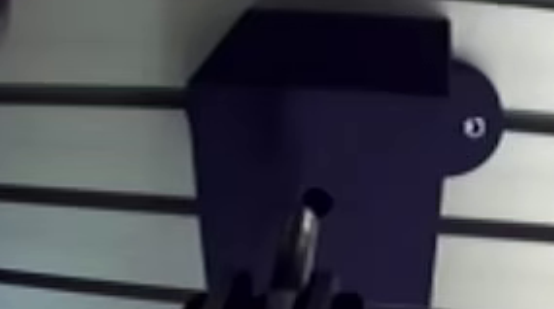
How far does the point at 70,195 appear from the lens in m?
0.336

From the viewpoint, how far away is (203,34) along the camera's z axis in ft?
0.922

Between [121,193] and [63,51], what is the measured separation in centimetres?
7.1

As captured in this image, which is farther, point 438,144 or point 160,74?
point 160,74

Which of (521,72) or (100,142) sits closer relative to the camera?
(521,72)

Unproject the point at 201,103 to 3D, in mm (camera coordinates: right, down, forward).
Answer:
(-22, -14, 213)

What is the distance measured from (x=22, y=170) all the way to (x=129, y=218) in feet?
0.181

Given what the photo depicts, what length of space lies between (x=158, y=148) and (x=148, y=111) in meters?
0.017

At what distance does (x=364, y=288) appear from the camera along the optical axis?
0.768 ft

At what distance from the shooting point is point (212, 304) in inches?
6.14

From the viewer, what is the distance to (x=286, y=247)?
19.1 centimetres

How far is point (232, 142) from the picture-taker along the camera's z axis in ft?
0.713

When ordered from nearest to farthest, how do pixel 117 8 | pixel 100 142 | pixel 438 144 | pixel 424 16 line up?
1. pixel 438 144
2. pixel 424 16
3. pixel 117 8
4. pixel 100 142

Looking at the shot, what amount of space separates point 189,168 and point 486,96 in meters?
0.125

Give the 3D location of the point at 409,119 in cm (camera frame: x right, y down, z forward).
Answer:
(3.6, -1.0, 20.4)

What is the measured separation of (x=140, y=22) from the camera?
0.284 meters

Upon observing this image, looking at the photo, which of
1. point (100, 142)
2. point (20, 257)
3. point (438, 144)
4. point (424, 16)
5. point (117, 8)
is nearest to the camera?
point (438, 144)

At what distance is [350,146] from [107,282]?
19.0 cm

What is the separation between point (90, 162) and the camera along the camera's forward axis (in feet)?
1.042

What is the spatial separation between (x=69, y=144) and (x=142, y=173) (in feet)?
0.117

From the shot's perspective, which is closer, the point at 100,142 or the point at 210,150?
the point at 210,150

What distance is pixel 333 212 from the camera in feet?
0.733

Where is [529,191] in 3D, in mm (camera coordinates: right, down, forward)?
(100, 14, 284)
